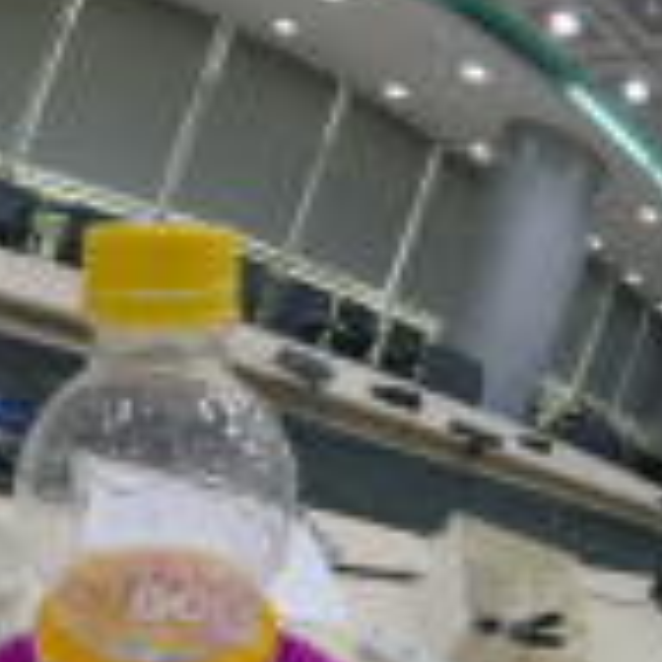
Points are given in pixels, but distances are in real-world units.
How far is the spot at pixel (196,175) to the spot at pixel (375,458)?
That's roughly 386.5 centimeters.
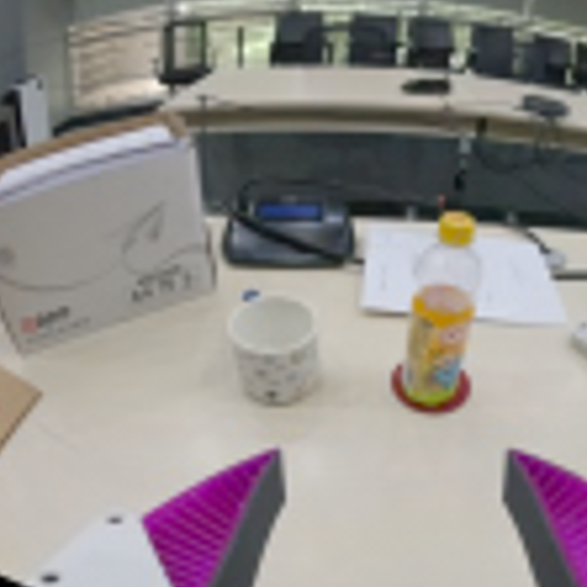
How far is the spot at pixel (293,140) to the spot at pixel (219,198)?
That's roughly 45.0 centimeters.
